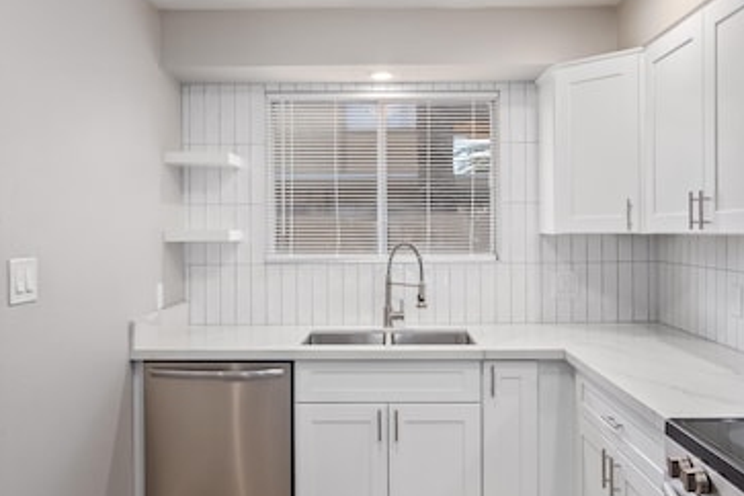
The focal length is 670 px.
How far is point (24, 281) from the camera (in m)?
1.88
